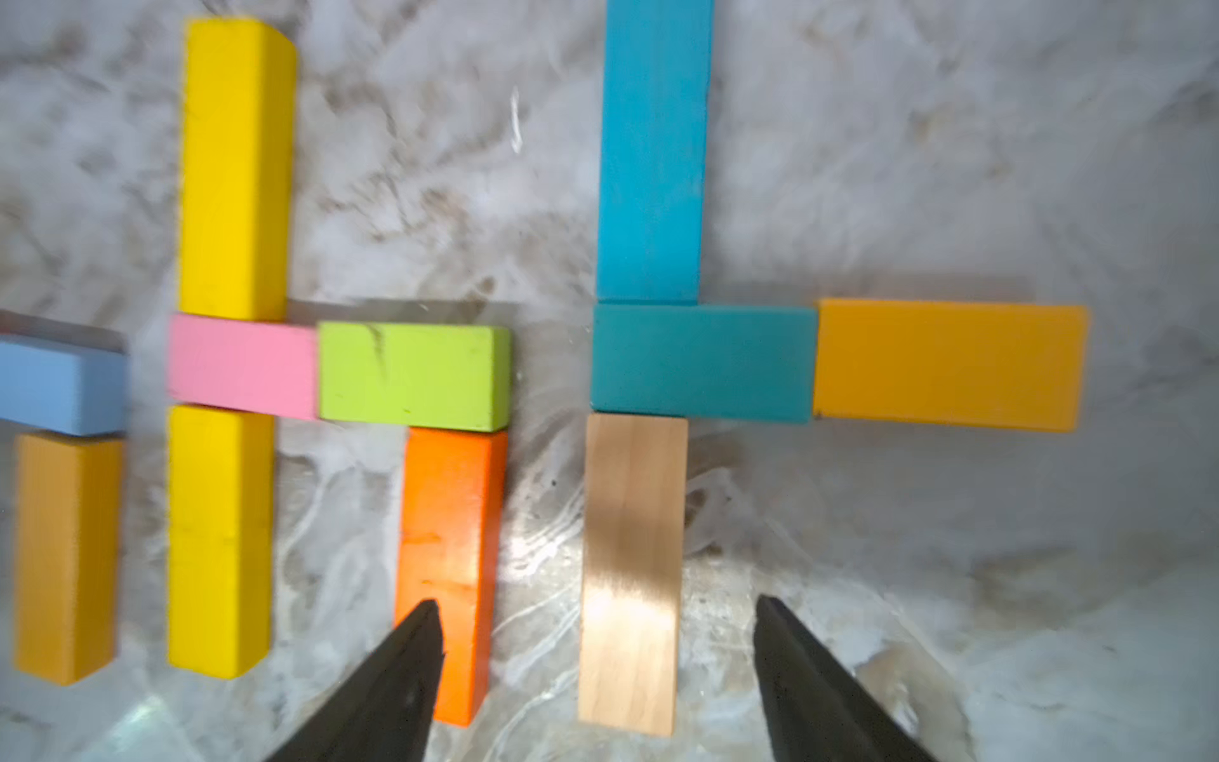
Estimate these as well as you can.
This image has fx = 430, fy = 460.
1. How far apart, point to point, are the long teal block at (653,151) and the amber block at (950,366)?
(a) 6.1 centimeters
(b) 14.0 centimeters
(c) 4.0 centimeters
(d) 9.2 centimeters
d
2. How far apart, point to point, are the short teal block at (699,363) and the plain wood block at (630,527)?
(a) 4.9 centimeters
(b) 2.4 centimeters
a
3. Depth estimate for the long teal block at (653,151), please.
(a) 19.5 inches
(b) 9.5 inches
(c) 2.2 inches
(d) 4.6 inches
d
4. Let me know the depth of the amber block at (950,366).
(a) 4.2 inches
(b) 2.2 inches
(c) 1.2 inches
a
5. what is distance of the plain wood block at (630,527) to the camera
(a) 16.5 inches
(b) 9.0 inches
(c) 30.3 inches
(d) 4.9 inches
d
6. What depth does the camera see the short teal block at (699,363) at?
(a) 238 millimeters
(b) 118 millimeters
b
